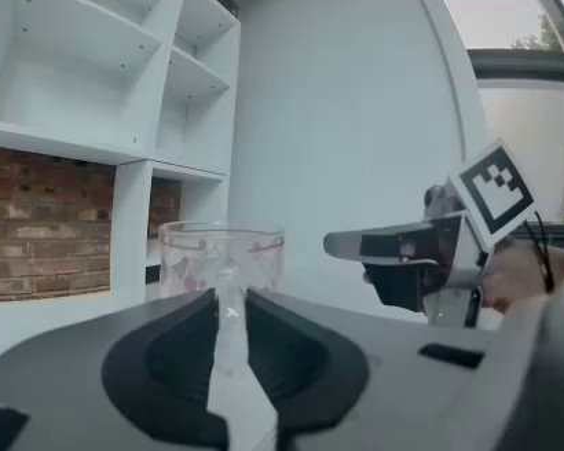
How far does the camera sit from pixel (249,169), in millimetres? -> Roughly 1018 mm
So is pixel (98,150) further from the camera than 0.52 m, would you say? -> No
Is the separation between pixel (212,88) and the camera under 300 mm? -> No
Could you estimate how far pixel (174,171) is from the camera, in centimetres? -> Roughly 47.9 cm
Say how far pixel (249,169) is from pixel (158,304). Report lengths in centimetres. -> Roughly 99.2 cm
